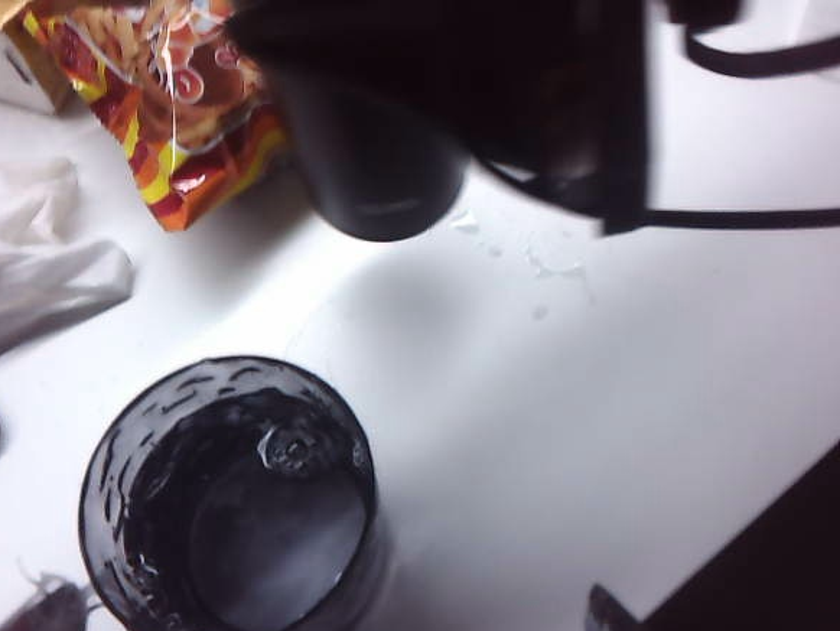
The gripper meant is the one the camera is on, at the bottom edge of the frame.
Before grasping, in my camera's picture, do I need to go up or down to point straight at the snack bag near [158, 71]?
up
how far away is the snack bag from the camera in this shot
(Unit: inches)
10.8 in
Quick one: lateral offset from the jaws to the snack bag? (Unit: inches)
3.5 in left
